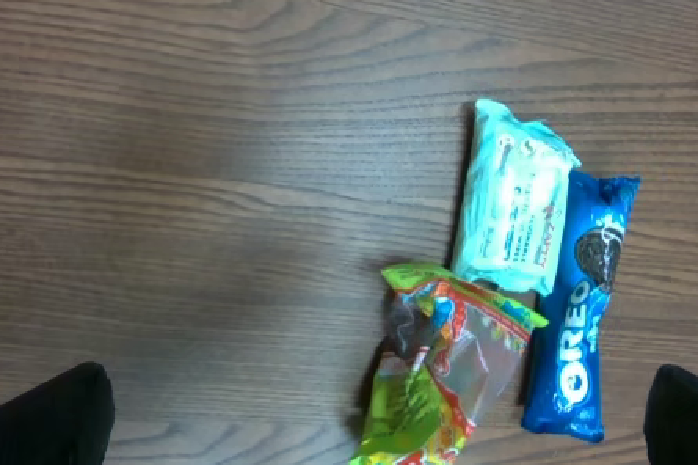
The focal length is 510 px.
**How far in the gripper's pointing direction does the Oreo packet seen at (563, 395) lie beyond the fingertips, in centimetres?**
19.1

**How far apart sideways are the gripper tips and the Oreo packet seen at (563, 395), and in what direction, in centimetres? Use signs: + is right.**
13.3

